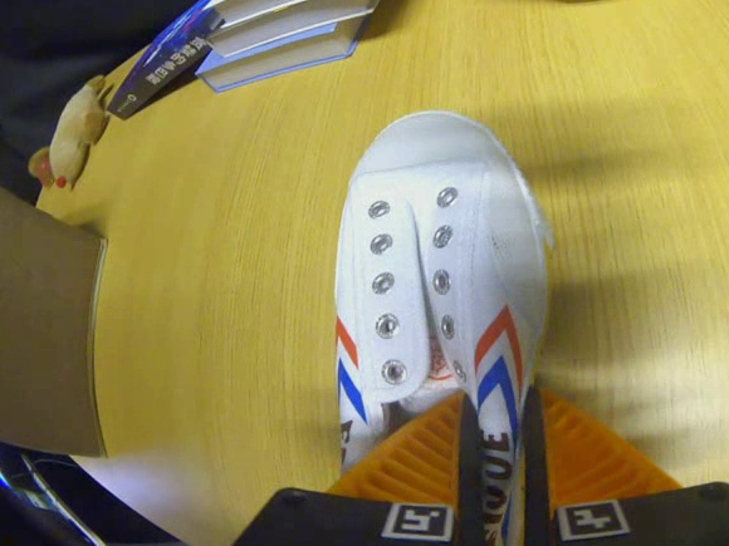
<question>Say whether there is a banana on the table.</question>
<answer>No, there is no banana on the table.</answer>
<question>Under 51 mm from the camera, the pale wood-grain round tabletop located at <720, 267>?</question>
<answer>no</answer>
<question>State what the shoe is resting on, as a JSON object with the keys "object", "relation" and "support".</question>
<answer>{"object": "white shoe", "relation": "on", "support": "wooden tabletop"}</answer>
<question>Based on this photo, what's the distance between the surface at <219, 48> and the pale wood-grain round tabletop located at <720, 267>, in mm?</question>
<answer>about 417 mm</answer>
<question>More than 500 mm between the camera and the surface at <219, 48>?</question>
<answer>no</answer>
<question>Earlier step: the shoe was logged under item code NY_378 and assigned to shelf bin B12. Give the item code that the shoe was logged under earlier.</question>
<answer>Item code NY_378</answer>
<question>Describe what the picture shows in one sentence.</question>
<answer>A gripper with orange ribbed fingers reaches toward a white shoe without laces on a light wooden tabletop, with books, a small plush-like toy and a brown box near the edges.</answer>
